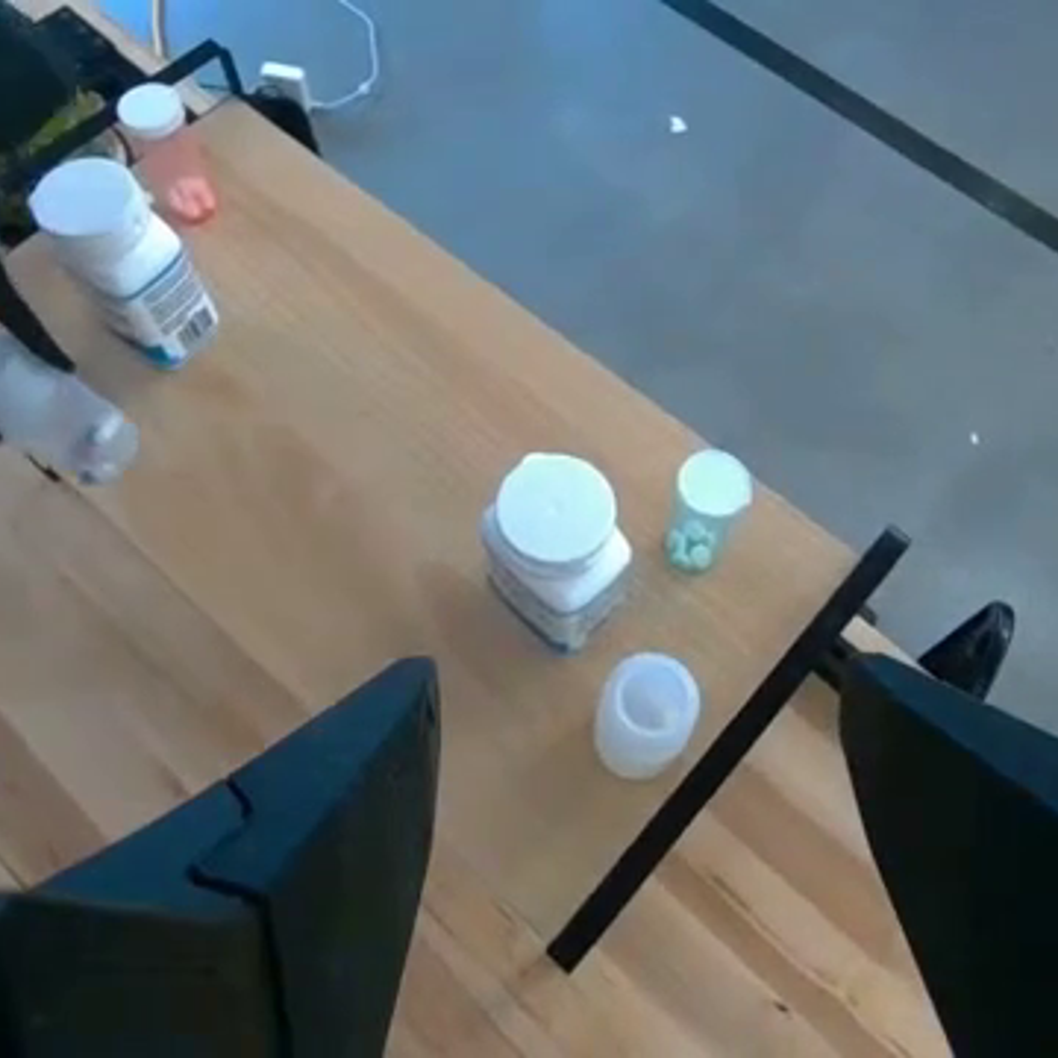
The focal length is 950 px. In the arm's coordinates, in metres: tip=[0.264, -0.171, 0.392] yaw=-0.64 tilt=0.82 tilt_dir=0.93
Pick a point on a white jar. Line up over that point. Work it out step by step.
White jar: pixel (553, 551)
Going straight down, the gripper lands at: (600, 893)
Offset right in the picture ≈ -0.015 m
Offset up in the picture ≈ 0.097 m
Picture right, in the arm's axes = (cos(yaw), sin(yaw)) = (cos(-0.64), sin(-0.64)) = (0.802, -0.597)
Picture up, in the arm's axes = (-sin(yaw), cos(yaw)) = (0.597, 0.802)
Move = offset right * picture right + offset up * picture up = -0.015 * (0.802, -0.597) + 0.097 * (0.597, 0.802) = (0.046, 0.087) m
New position = tip + move = (0.264, -0.171) + (0.046, 0.087) = (0.310, -0.084) m
Distance to move = sqrt(0.046^2 + 0.087^2) = 0.098 m
Lined up before the move (within 0.02 m)? 0.098 >= 0.02, so no
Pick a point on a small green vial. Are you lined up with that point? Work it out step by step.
Small green vial: pixel (709, 509)
Going straight down, the gripper lands at: (600, 893)
Offset right in the picture ≈ 0.040 m
Offset up in the picture ≈ 0.124 m
Picture right, in the arm's axes = (cos(yaw), sin(yaw)) = (cos(-0.64), sin(-0.64)) = (0.802, -0.597)
Picture up, in the arm's axes = (-sin(yaw), cos(yaw)) = (0.597, 0.802)
Move = offset right * picture right + offset up * picture up = 0.040 * (0.802, -0.597) + 0.124 * (0.597, 0.802) = (0.106, 0.076) m
New position = tip + move = (0.264, -0.171) + (0.106, 0.076) = (0.370, -0.095) m
Distance to move = sqrt(0.106^2 + 0.076^2) = 0.130 m
Lined up (within 0.02 m)? 0.130 >= 0.02, so no
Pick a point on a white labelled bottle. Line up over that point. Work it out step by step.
White labelled bottle: pixel (130, 248)
Going straight down, the gripper lands at: (600, 893)
Offset right in the picture ≈ -0.181 m
Offset up in the picture ≈ 0.230 m
Picture right, in the arm's axes = (cos(yaw), sin(yaw)) = (cos(-0.64), sin(-0.64)) = (0.802, -0.597)
Picture up, in the arm's axes = (-sin(yaw), cos(yaw)) = (0.597, 0.802)
Move = offset right * picture right + offset up * picture up = -0.181 * (0.802, -0.597) + 0.230 * (0.597, 0.802) = (-0.008, 0.293) m
New position = tip + move = (0.264, -0.171) + (-0.008, 0.293) = (0.256, 0.122) m
Distance to move = sqrt((-0.008)^2 + 0.293^2) = 0.293 m
Lined up before the move (within 0.02 m)? 0.293 >= 0.02, so no
